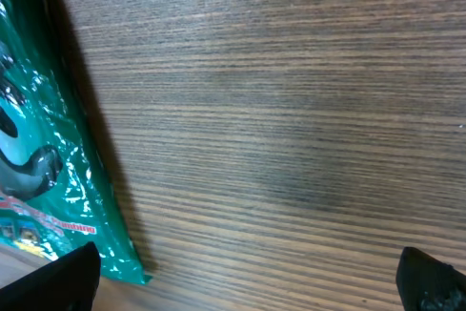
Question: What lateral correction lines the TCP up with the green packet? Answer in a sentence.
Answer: The horizontal offset in the image from the tool tip to the green packet is 119 millimetres to the left.

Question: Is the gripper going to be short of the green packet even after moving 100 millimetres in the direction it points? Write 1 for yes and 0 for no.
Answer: 0

